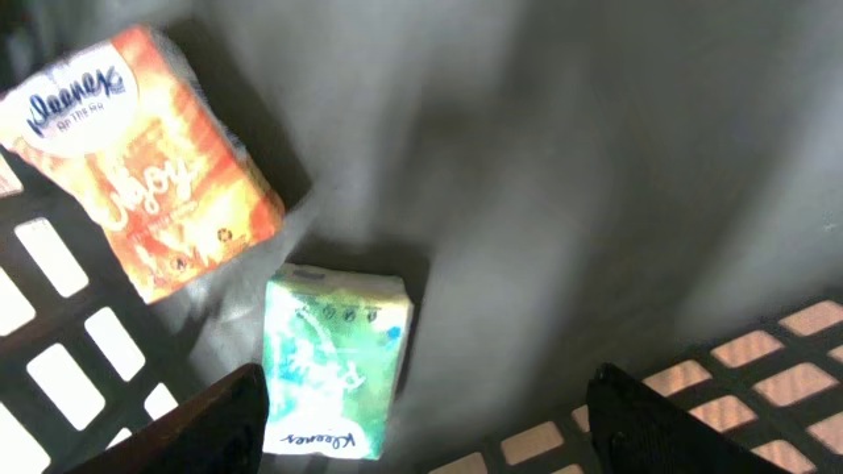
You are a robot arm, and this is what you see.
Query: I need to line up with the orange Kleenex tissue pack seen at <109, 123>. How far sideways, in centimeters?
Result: Just about 9.2 cm left.
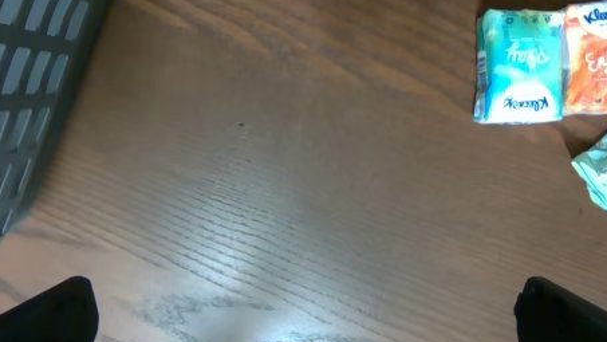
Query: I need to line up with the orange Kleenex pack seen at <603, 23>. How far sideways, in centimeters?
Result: Just about 19.6 cm right.
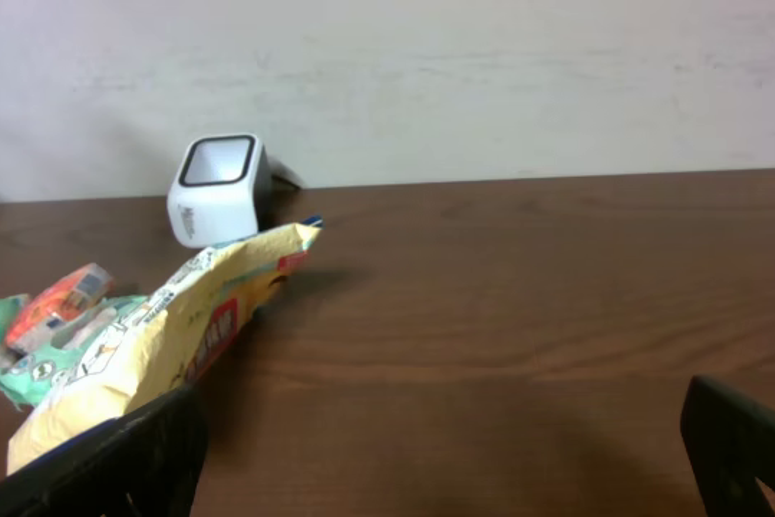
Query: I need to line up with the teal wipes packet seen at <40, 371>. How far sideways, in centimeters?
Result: Just about 25.7 cm left.
